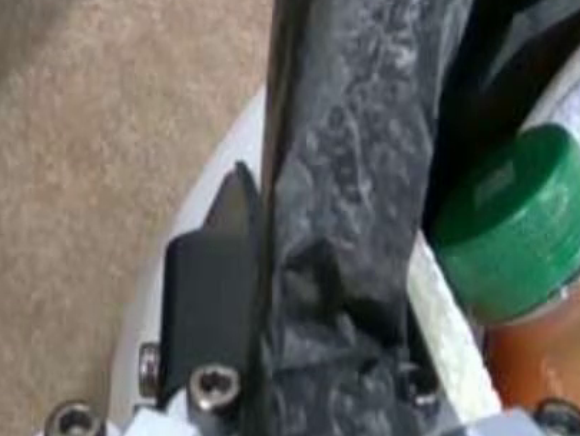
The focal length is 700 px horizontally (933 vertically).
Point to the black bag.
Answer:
[354,179]

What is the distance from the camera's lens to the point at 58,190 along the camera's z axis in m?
0.46

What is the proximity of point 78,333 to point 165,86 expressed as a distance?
16.6cm

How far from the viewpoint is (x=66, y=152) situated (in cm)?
47.5

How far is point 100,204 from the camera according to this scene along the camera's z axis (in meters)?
0.47

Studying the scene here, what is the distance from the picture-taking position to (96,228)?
1.524 feet

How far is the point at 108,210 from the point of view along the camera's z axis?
47.3 cm

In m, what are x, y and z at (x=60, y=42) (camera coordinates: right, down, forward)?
(-0.170, -0.098, 0.504)

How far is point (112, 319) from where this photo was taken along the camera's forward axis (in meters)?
0.45

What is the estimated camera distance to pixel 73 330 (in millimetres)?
433

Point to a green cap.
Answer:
(526, 224)

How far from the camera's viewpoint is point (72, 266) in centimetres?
44.8

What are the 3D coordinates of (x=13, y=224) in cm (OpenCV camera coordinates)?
(-18.1, 0.3, 44.0)
